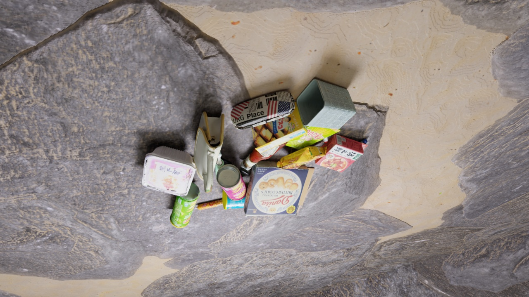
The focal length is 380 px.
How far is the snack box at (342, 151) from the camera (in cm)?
117.0
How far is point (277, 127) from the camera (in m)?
0.963
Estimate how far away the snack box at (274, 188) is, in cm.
122.7
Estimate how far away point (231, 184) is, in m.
1.113
